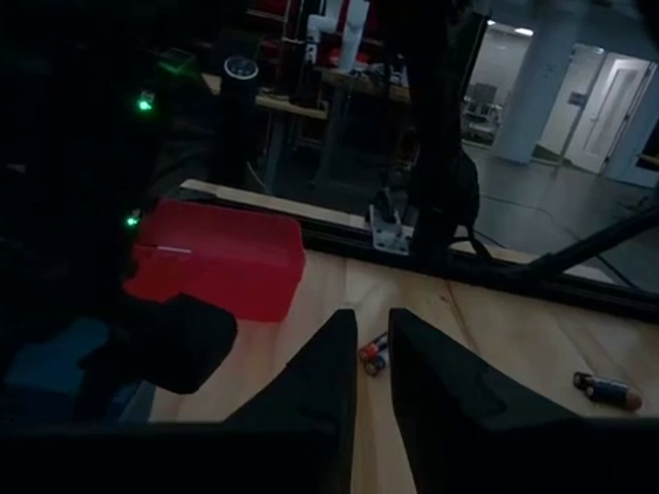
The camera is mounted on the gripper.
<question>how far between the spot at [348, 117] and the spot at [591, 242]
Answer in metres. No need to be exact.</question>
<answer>2.30 metres</answer>
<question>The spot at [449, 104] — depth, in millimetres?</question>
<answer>463 millimetres</answer>
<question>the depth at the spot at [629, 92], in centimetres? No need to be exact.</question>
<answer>469 centimetres</answer>
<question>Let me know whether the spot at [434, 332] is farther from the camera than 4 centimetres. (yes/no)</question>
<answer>yes</answer>
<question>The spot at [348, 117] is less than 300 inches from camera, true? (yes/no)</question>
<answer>yes</answer>
